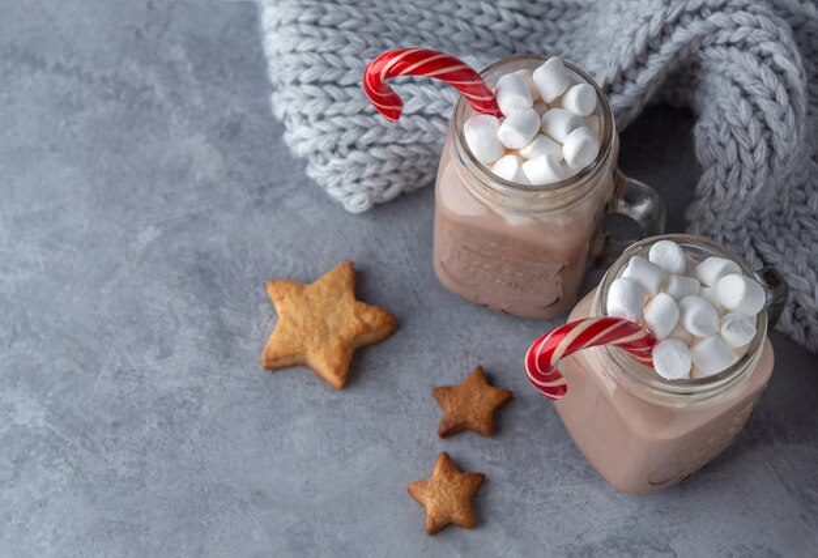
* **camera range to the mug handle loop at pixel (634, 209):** 856 mm.
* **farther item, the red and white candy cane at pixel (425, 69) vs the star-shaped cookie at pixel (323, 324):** The star-shaped cookie.
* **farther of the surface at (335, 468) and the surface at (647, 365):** The surface at (335, 468).
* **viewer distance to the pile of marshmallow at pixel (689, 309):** 767 mm.
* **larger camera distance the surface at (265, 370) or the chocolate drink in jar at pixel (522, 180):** The surface at (265, 370).
